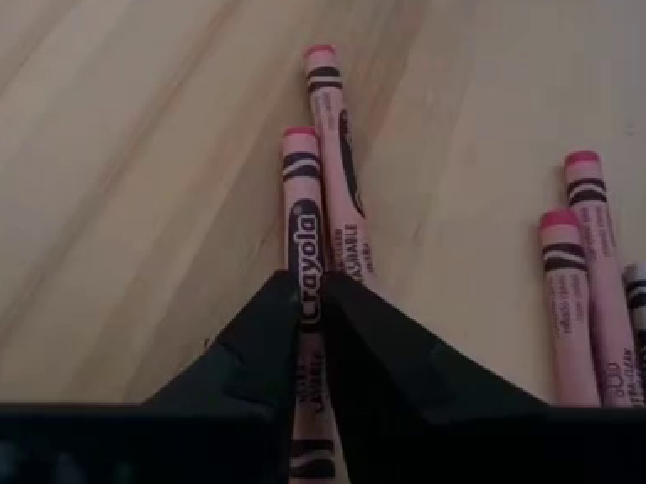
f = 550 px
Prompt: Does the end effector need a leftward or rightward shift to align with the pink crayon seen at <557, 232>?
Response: For the pink crayon seen at <557, 232>, it's right.

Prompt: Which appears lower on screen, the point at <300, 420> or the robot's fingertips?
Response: In the shot, the point at <300, 420> appears lower than the robot's fingertips.

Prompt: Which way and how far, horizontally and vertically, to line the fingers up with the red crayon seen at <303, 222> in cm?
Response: About 0 centimeters left and 1 centimeter up.

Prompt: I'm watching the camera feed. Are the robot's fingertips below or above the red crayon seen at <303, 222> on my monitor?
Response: The robot's fingertips appear below the red crayon seen at <303, 222> in the image.

